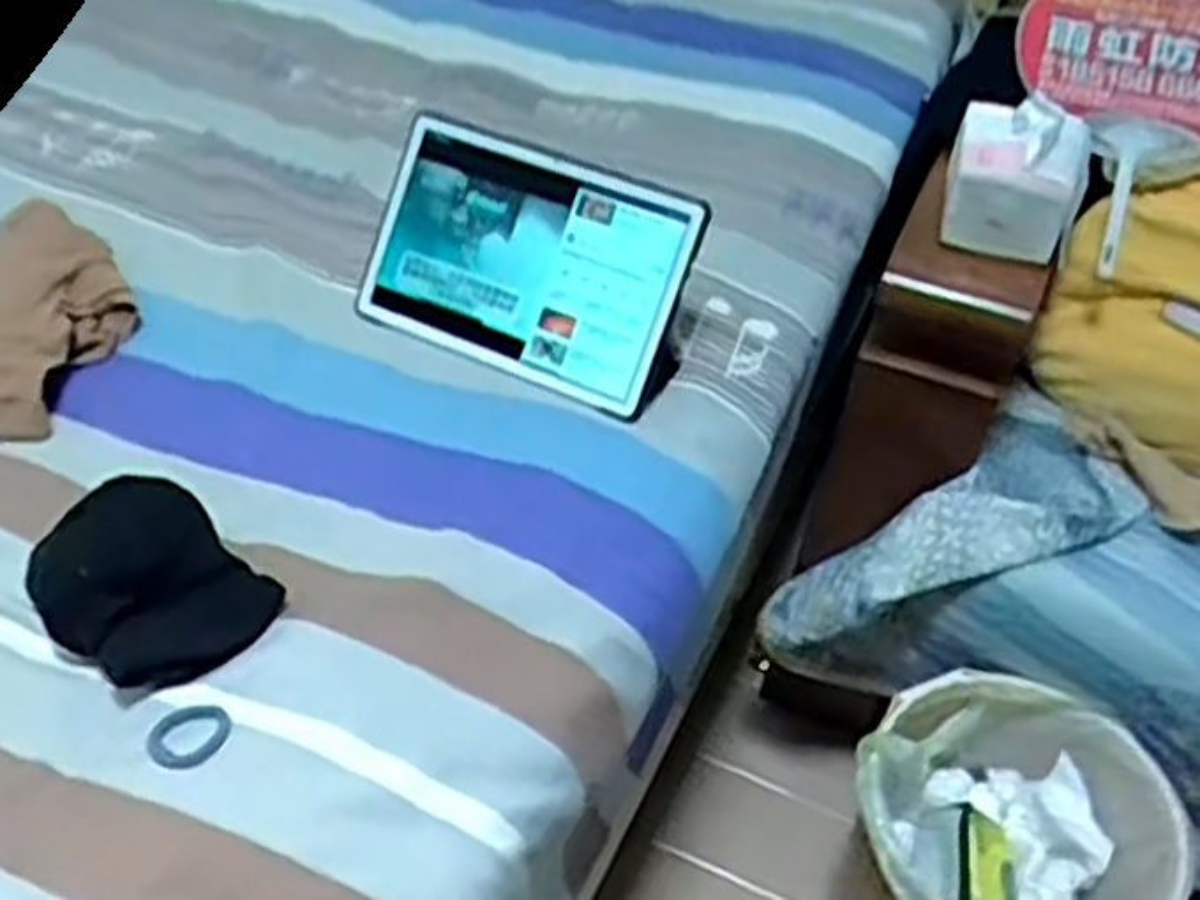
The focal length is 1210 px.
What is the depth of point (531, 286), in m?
0.862
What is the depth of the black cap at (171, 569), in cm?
69.2
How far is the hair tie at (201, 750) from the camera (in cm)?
63.1
